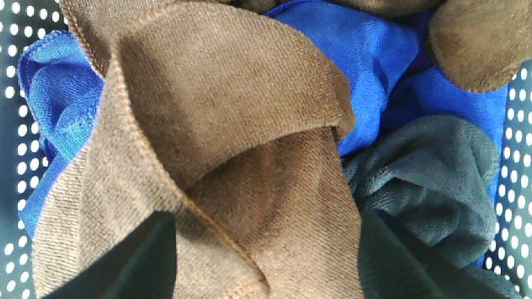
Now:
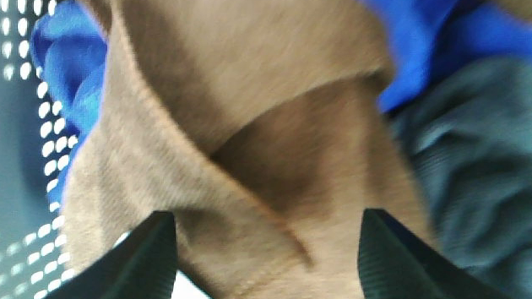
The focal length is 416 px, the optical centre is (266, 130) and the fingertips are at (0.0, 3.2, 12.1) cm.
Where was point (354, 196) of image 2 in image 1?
[310, 232]
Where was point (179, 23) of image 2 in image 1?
[168, 69]
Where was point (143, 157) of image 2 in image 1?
[128, 188]
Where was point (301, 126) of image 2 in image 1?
[267, 168]
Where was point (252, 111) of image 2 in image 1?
[227, 152]
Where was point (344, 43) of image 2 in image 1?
[312, 98]
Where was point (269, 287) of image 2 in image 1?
out of view
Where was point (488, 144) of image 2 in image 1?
[429, 192]
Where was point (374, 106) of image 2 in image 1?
[334, 152]
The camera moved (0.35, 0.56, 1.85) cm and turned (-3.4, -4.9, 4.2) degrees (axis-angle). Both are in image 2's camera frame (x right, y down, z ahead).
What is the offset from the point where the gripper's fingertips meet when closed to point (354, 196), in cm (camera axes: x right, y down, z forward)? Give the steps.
Same point in image 1: (310, 232)
Lens distortion: small
Without the rotation = (310, 232) rotated by (3.4, 4.9, -4.2) degrees = (352, 203)
Shift in y = 203 - 196 = 7 px, too small to triangulate
Depth by eye ~ 14.0 cm
Right of the camera = (x - centre x) * depth / focal length = (354 - 266) * 14.0 / 416 = 3.0 cm
Down from the camera = (y - centre y) * depth / focal length = (196 - 130) * 14.0 / 416 = 2.2 cm
Offset = (right, down, depth) - fingertips = (3.0, 2.2, 14.0) - (0.0, 3.2, 12.1) = (3.0, -1.0, 1.9) cm
Would closing now pinch that exact spot? no
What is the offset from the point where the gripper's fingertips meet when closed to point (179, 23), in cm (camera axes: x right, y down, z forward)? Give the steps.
Same point in image 1: (168, 69)
Lens distortion: small
Without the rotation = (168, 69) rotated by (3.4, 4.9, -4.2) degrees = (199, 51)
Shift in y = 51 - 23 = 28 px
Pixels from centre = 51 - 130 = -79 px
Depth = (focal length * move down - pixels from centre * move ahead) / shift = (416 * 0.56 - (-79) * 1.85) / 28 = (232.96 - (-146.15)) / 28 = 379.11 / 28 = 13.5 cm
Right of the camera = (x - centre x) * depth / focal length = (179 - 266) * 13.5 / 416 = -2.8 cm
Down from the camera = (y - centre y) * depth / focal length = (23 - 130) * 13.5 / 416 = -3.5 cm
Offset = (right, down, depth) - fingertips = (-2.8, -3.5, 13.5) - (0.0, 3.2, 12.1) = (-2.8, -6.7, 1.4) cm
Would closing now pinch that exact spot? no
